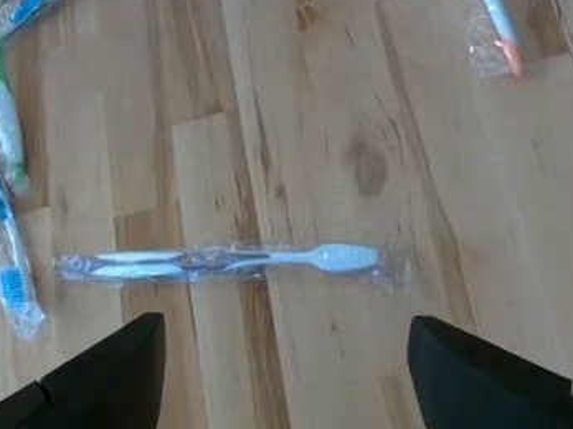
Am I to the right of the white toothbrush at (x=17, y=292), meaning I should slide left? Yes.
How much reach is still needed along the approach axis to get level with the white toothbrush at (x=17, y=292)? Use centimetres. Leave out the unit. 19.5
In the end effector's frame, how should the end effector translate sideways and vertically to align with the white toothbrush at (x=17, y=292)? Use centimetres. 14.5 left; 7.4 down
